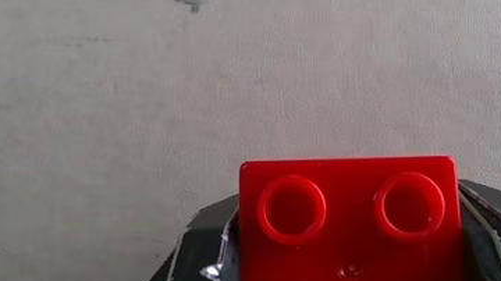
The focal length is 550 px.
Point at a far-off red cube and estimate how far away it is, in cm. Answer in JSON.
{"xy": [352, 241], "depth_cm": 7.6}
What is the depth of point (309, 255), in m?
0.08
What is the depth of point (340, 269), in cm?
7.6
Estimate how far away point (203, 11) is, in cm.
14.2
